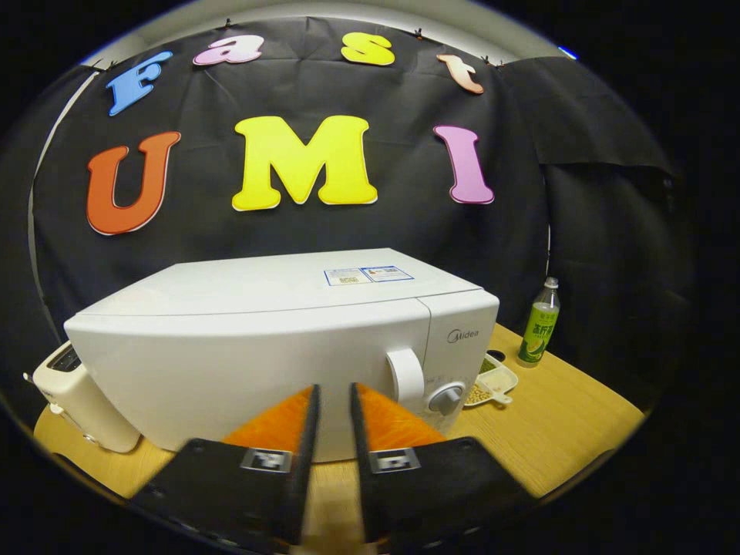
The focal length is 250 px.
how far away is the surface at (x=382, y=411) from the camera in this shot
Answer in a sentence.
The surface at (x=382, y=411) lies at roughly 0.108m from the camera.
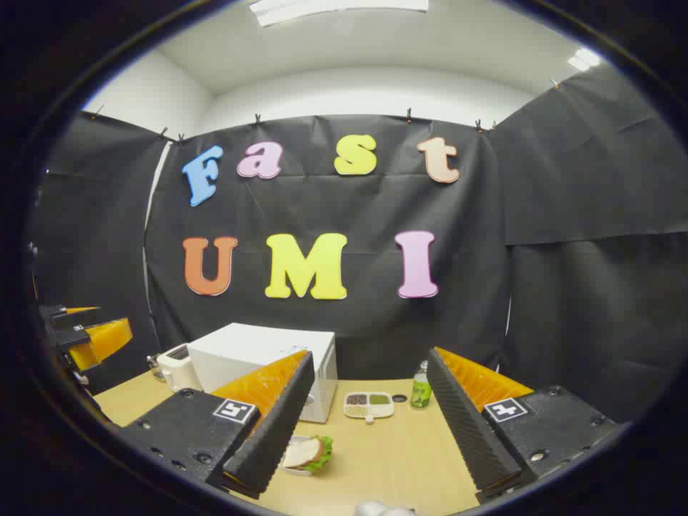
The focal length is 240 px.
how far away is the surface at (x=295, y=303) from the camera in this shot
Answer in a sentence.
The surface at (x=295, y=303) lies at roughly 0.966m from the camera.
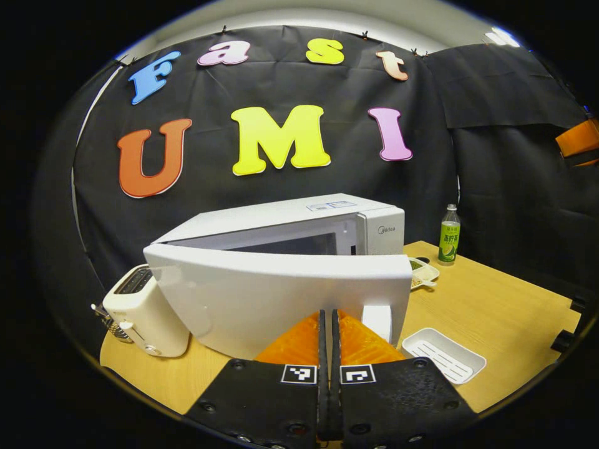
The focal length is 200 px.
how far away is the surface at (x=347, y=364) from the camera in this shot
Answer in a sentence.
The surface at (x=347, y=364) lies at roughly 0.070m from the camera.
